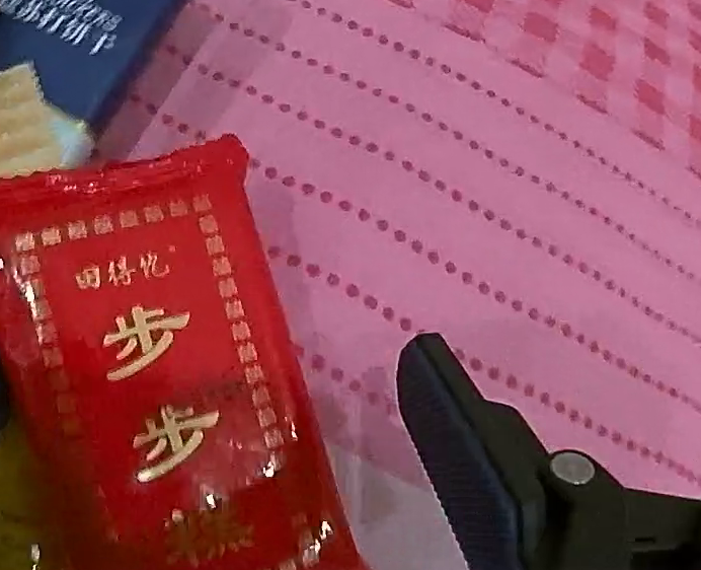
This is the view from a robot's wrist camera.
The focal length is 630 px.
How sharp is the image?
Somewhat soft and grainy.
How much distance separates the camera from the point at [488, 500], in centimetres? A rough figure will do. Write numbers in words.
Eight centimetres.
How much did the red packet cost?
Can't tell from the photo.
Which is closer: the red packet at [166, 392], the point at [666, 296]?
The red packet at [166, 392].
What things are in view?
A red packet with gold Chinese characters, part of a blue package with white writing, a pink dotted and checked cloth, and a black gripper finger.
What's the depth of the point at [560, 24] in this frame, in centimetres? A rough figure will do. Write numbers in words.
Twenty-one centimetres.
